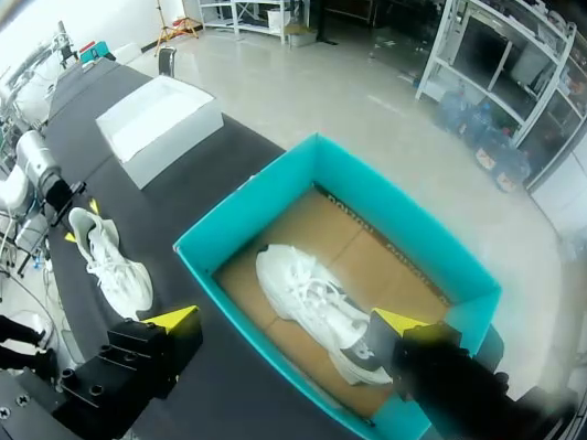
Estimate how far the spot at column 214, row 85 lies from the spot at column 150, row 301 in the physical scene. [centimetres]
244.5 centimetres
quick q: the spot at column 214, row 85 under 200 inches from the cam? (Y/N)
Y
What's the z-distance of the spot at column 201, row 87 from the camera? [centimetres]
210.6 centimetres
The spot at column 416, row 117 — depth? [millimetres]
1880 millimetres
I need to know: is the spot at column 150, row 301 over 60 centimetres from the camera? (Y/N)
N
